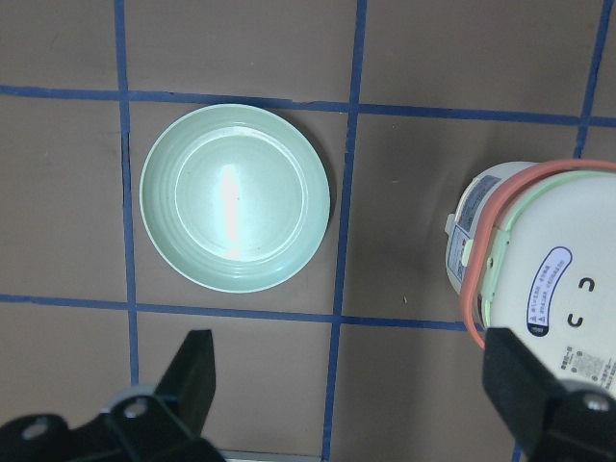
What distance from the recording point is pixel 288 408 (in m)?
0.535

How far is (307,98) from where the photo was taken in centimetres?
47.3

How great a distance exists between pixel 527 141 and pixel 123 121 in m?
0.435

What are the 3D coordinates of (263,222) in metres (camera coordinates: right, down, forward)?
(-0.054, -0.008, 0.494)

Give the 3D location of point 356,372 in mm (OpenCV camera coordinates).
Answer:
(52, 167, 525)

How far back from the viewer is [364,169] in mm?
485

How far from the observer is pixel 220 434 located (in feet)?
1.780

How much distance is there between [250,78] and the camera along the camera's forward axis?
47.0 centimetres

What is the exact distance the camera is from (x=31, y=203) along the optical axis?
499mm

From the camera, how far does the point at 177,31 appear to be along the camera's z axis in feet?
1.521

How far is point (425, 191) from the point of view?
1.597 ft

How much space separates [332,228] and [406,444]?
280 mm

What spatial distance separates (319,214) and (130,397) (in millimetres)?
392

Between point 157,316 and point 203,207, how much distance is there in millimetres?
142

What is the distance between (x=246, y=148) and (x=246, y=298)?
17.1cm

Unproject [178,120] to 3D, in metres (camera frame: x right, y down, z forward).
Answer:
(-0.140, -0.115, 0.466)

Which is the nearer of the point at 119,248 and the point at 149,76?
the point at 149,76

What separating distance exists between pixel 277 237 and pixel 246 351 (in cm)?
14.3

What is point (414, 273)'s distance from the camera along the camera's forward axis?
503 mm

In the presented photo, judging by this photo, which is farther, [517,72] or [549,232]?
[517,72]
